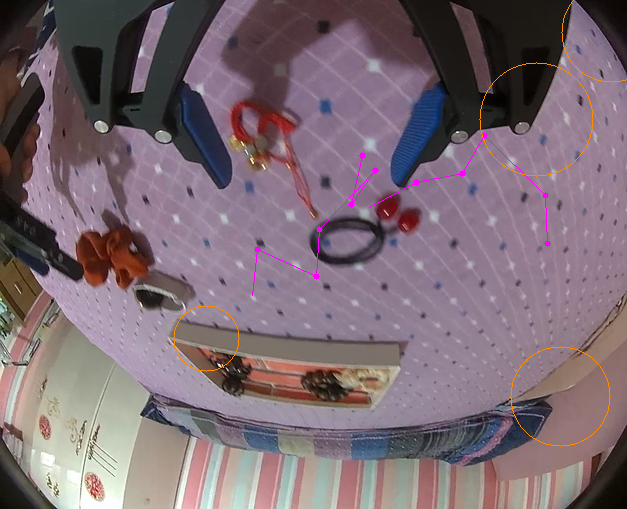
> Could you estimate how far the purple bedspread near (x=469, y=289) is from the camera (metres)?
0.208 m
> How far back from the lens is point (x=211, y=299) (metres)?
0.270 m
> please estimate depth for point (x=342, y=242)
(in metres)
0.189 m
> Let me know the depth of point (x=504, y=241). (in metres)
0.164 m
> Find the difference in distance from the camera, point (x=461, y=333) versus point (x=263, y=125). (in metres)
0.137 m
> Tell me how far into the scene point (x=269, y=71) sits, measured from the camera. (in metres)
0.109 m
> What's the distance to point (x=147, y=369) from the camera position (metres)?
0.619 m
